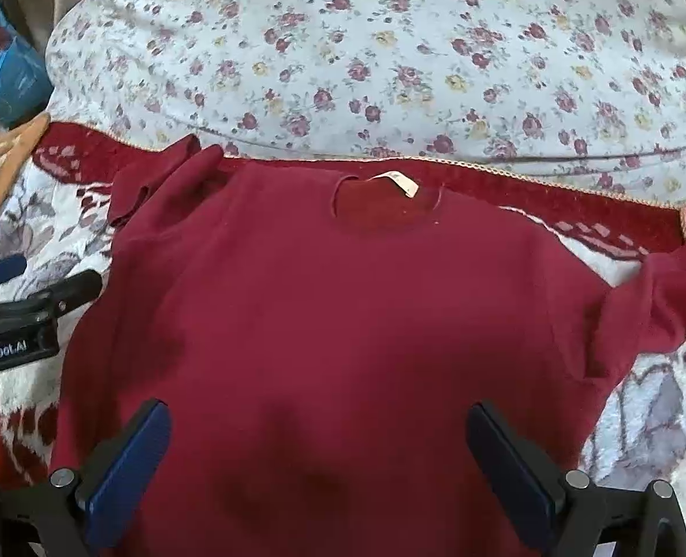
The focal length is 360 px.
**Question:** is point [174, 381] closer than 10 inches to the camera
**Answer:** Yes.

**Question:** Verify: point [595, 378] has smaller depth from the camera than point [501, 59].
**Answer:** Yes.

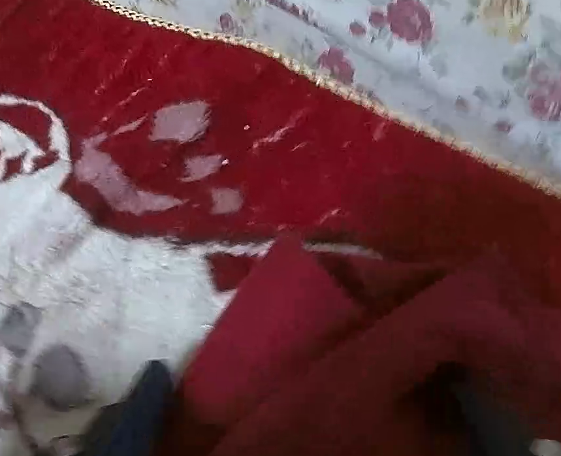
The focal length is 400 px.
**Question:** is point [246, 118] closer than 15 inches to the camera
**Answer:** Yes.

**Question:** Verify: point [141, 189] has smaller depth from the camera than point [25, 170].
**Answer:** Yes.

